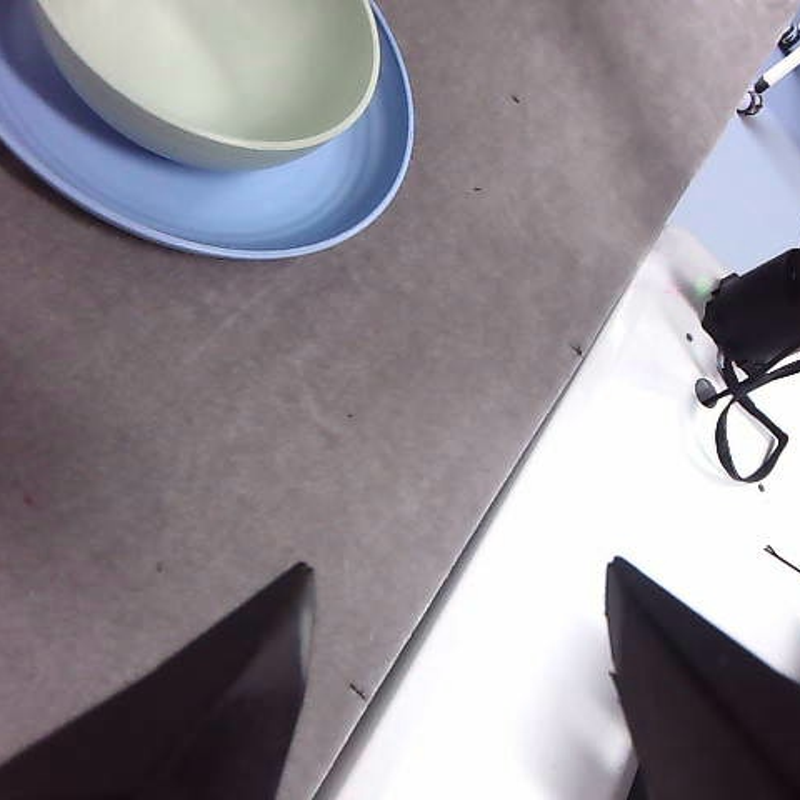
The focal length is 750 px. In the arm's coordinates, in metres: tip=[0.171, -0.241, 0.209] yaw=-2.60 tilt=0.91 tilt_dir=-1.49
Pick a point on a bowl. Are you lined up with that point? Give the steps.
Bowl: pixel (219, 69)
Spot straight below the gripper: (204, 675)
Gap right in the picture ≈ -0.033 m
Gap up in the picture ≈ 0.259 m
Picture right, in the arm's axes = (cos(yaw), sin(yaw)) = (cos(-2.60), sin(-2.60)) = (-0.857, -0.516)
Picture up, in the arm's axes = (-sin(yaw), cos(yaw)) = (0.516, -0.857)
Move = gap right × picture right + gap up × picture up = -0.033 × (-0.857, -0.516) + 0.259 × (0.516, -0.857) = (0.162, -0.205) m
Target = tip + move = (0.171, -0.241) + (0.162, -0.205) = (0.333, -0.446) m
Length of the move = √(0.162² + (-0.205)²) = 0.261 m
Lined up (within 0.02 m)? 0.261 ≥ 0.02, so no
